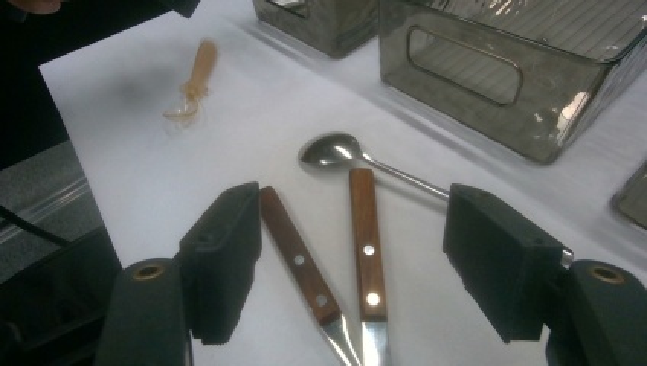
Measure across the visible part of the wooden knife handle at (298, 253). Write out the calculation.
True span ~ 1.4 cm
Endpoints: (286, 261), (307, 249)
Span in the image = sqrt((307 - 286)**2 + (261 - 249)**2) = 24 px
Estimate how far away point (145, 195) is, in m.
0.249
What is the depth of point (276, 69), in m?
0.327
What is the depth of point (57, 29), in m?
0.920
